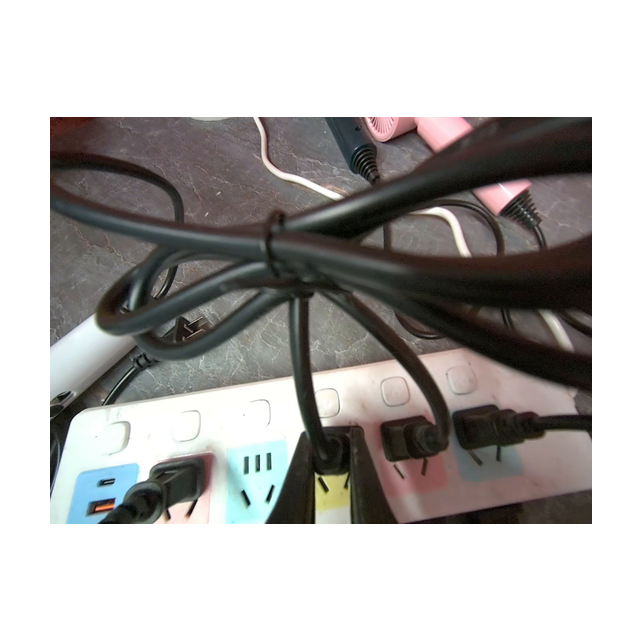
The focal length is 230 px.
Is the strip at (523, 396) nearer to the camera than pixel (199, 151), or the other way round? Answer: strip at (523, 396)
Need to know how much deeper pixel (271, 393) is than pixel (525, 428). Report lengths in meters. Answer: 0.04
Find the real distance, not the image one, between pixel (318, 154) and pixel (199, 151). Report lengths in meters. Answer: 0.15
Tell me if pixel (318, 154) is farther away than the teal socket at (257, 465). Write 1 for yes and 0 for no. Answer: 1
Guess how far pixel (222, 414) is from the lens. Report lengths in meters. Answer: 0.14
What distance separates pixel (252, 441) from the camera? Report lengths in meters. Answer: 0.13
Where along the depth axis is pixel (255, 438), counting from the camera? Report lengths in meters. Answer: 0.14
